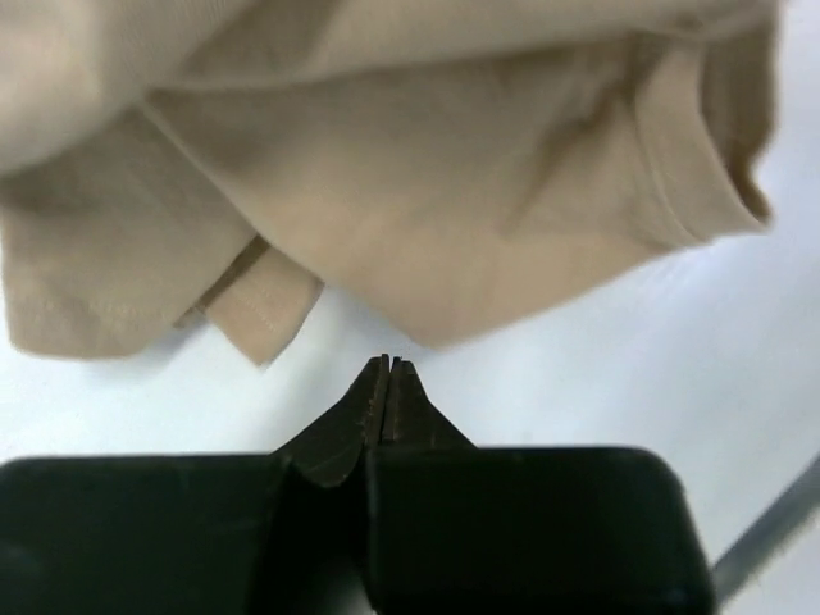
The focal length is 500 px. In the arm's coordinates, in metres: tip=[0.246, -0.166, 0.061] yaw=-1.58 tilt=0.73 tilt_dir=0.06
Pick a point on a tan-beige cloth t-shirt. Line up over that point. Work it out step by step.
Tan-beige cloth t-shirt: at (463, 163)
Going straight down, the gripper lands at: (406, 333)
Offset right in the picture ≈ 0.021 m
Offset up in the picture ≈ 0.064 m
Picture right, in the arm's axes = (cos(yaw), sin(yaw)) = (cos(-1.58), sin(-1.58)) = (-0.009, -1.000)
Picture up, in the arm's axes = (-sin(yaw), cos(yaw)) = (1.000, -0.009)
Move = offset right · picture right + offset up · picture up = 0.021 · (-0.009, -1.000) + 0.064 · (1.000, -0.009) = (0.064, -0.022) m
New position = tip + move = (0.246, -0.166) + (0.064, -0.022) = (0.310, -0.188) m
Distance to move = √(0.064² + (-0.022)²) = 0.068 m
Already lined up (within 0.02 m)? 0.068 ≥ 0.02, so no
